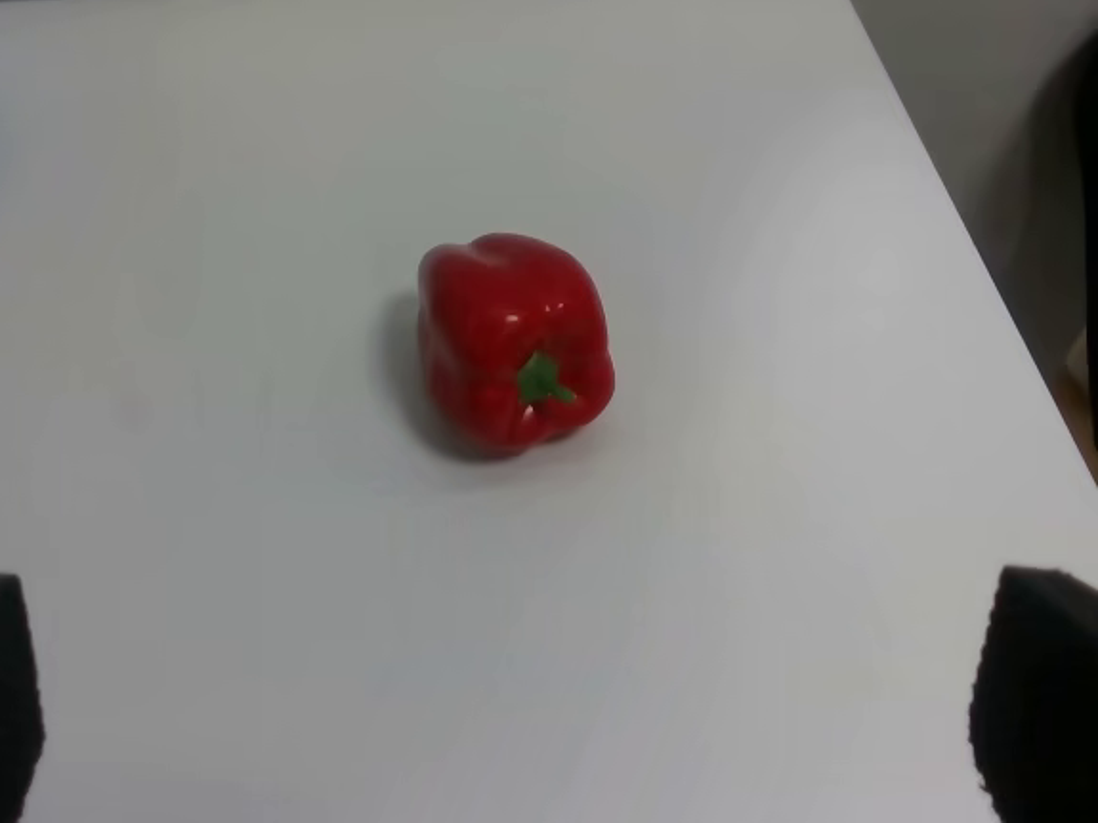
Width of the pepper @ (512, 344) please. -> 0.072 m
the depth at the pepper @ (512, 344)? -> 0.420 m
